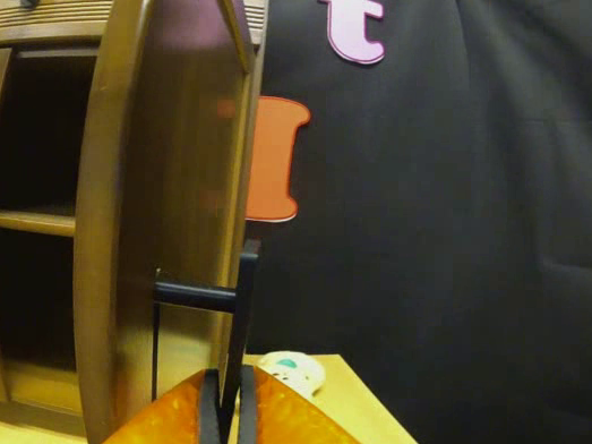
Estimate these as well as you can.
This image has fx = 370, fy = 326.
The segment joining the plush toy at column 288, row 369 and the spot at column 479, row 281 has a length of 21.7 inches.
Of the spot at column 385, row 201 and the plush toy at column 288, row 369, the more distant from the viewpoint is the spot at column 385, row 201.
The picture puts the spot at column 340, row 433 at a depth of 3.5 inches.
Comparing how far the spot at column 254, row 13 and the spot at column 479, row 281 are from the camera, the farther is the spot at column 479, row 281.
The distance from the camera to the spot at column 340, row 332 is 34.8 inches.
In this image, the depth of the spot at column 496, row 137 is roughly 33.2 inches.
